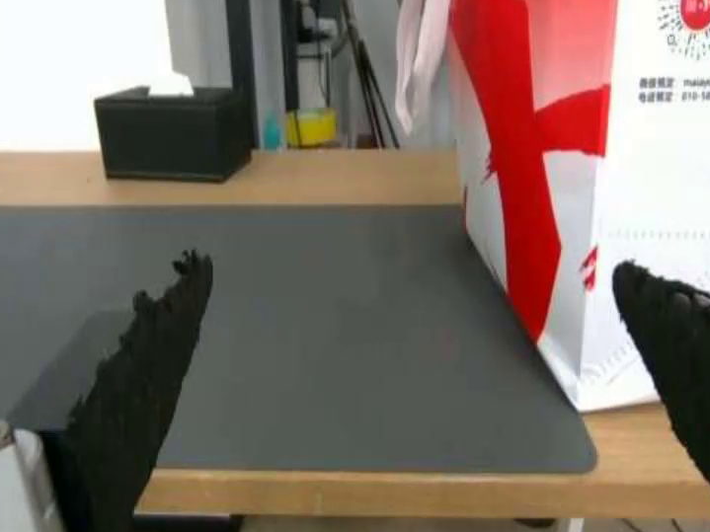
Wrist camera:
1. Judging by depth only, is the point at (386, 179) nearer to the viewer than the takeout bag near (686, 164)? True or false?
false
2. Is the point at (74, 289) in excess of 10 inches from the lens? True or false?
true
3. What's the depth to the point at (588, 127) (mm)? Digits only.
279
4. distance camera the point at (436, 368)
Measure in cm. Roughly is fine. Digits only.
37
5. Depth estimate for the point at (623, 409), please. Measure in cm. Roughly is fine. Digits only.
33
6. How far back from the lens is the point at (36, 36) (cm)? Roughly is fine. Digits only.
89
